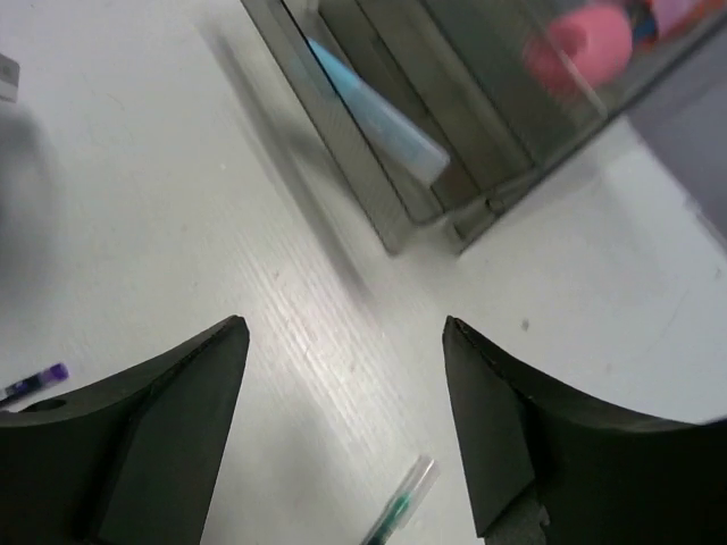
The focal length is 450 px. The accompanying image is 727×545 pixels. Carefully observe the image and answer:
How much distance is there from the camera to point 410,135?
0.267 meters

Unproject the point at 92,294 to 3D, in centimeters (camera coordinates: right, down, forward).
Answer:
(-16.9, 1.0, 27.5)

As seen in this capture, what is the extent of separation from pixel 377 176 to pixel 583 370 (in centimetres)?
22.6

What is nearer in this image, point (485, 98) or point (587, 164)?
point (485, 98)

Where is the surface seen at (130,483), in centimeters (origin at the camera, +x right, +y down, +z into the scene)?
(-4.1, 3.6, 7.7)

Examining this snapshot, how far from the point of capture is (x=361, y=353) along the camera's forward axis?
11.88 inches

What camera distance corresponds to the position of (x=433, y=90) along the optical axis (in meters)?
0.276

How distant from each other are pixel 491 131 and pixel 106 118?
0.871 feet

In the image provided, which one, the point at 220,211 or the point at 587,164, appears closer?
the point at 220,211

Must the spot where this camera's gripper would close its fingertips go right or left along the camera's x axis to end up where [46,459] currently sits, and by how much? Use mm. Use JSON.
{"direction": "left", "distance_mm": 35}

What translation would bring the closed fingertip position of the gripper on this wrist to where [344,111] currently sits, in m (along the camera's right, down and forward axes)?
(-0.004, -0.104, 0.082)

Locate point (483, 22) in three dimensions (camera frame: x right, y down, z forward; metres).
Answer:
(0.062, -0.133, 0.227)

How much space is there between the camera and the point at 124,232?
292 mm

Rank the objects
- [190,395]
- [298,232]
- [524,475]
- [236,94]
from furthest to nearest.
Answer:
[236,94], [298,232], [190,395], [524,475]

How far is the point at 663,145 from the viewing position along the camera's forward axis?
0.413 meters

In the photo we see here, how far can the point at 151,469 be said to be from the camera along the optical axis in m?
0.085

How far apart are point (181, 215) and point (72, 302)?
0.086 m

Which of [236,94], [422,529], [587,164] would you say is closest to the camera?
[422,529]

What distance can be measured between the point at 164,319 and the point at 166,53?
0.212 m

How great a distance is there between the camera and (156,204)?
0.302 m

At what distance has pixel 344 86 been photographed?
0.886 ft

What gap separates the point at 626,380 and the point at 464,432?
0.277 m

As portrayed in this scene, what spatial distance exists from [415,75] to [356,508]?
10.77 inches

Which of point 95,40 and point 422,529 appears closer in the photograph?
point 422,529

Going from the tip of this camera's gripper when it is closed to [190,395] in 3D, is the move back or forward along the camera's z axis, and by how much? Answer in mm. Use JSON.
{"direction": "back", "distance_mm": 46}

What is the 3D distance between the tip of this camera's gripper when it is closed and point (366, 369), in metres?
0.156

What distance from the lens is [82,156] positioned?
0.989ft
